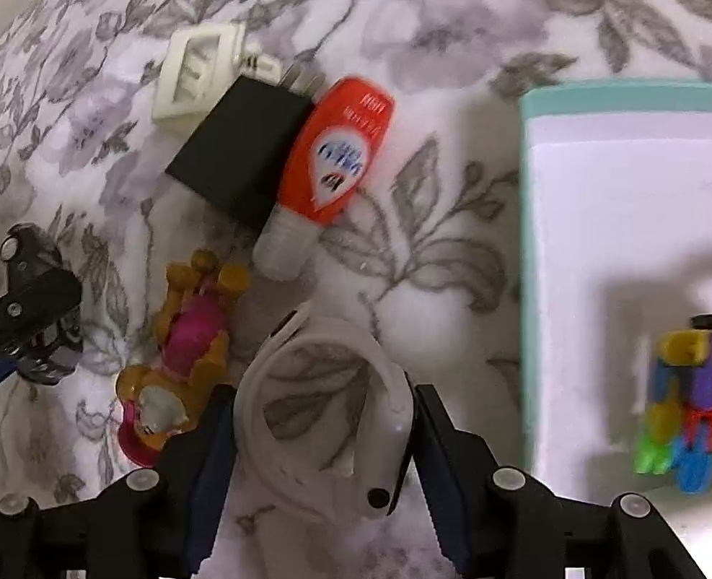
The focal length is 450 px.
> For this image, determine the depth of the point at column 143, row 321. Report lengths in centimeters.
18.0
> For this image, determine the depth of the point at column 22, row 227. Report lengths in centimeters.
15.2
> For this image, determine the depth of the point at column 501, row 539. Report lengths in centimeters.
6.7
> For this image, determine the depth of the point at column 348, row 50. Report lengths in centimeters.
16.6
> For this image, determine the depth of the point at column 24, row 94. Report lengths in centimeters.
27.9
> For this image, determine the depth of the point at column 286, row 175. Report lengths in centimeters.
14.1
